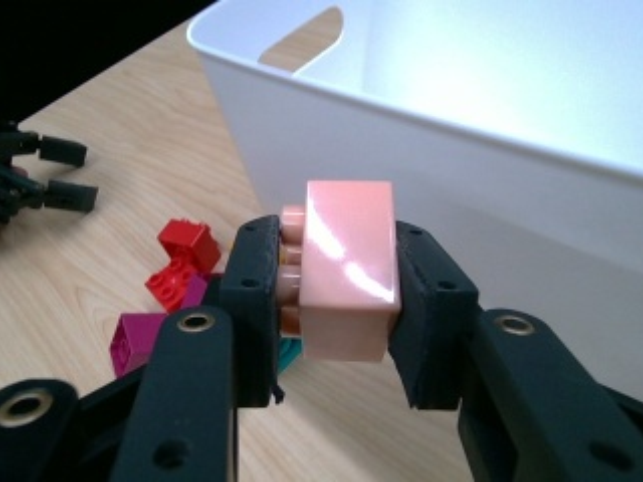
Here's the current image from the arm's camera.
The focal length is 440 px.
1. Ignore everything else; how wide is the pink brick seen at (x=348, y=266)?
Something like 2.0 centimeters.
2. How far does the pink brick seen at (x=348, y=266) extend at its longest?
Probably 4.3 centimeters.
